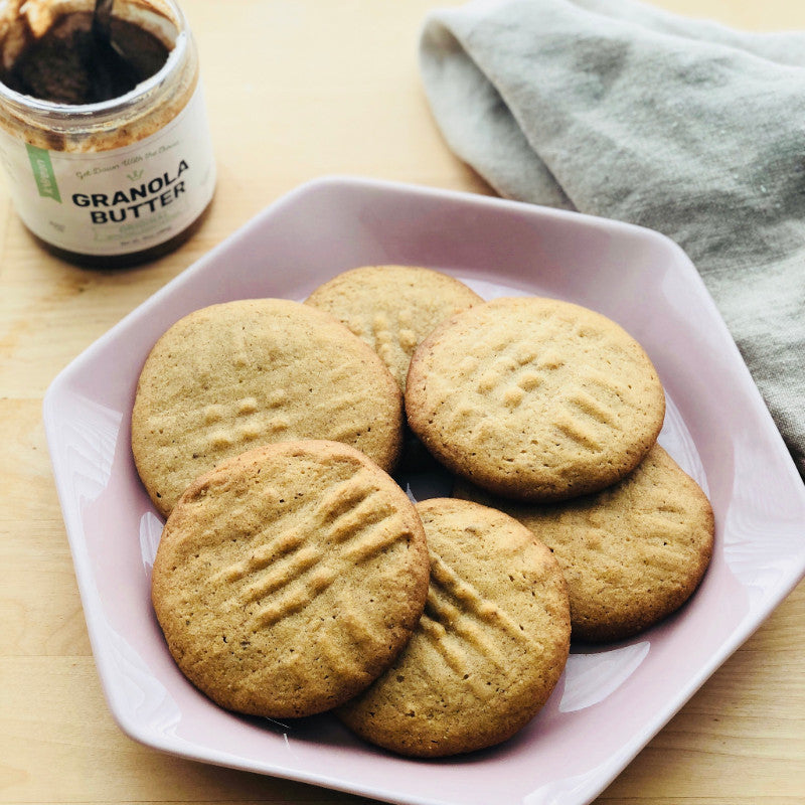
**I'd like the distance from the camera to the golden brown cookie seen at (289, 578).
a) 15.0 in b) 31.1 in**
a

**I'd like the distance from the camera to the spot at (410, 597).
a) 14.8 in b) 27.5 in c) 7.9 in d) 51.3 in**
a

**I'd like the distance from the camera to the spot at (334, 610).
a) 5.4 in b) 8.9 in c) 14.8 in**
c

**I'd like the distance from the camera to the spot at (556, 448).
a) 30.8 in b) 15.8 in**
b

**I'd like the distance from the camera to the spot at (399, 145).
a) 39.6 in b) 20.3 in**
b

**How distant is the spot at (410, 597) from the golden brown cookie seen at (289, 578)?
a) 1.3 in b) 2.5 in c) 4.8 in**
a

